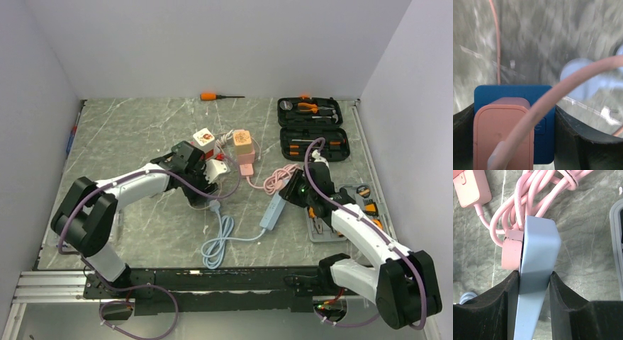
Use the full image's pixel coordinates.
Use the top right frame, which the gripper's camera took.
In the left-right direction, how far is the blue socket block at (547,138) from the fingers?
2.4 cm to the right
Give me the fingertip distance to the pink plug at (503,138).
about 6.5 cm
